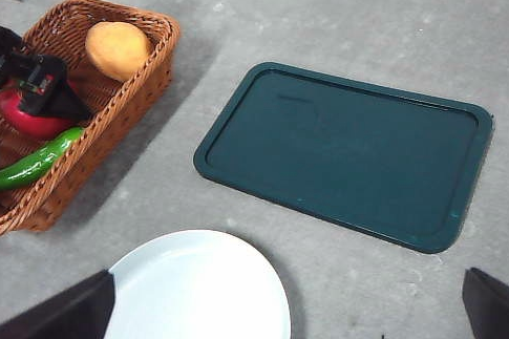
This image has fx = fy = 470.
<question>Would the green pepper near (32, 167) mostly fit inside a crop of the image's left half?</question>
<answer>yes</answer>
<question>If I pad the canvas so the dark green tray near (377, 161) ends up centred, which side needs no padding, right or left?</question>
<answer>left</answer>
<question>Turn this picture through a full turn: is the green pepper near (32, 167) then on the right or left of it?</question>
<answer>left</answer>
